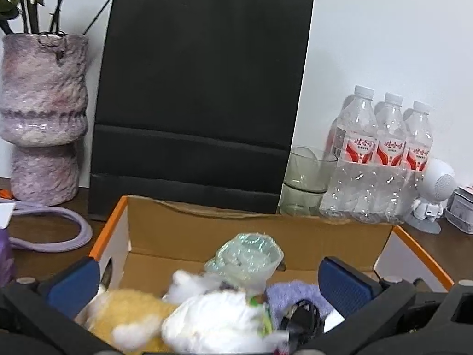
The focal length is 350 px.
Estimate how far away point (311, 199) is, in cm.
51.9
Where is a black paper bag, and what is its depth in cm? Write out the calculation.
Pixel: (200, 78)
Opposite edges: (98, 91), (294, 119)
Size in the image = sqrt((294 - 98)^2 + (119 - 91)^2) = 198 px
Physical size: about 24.3 cm
Depth = focal length * physical size / size in the image = 350 * 24.3 / 198 = 43.0 cm
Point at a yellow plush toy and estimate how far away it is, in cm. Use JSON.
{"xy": [125, 319], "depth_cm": 18.9}
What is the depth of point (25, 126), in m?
0.389
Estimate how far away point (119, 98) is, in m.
0.400
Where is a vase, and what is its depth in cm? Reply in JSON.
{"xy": [44, 97], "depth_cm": 38.3}
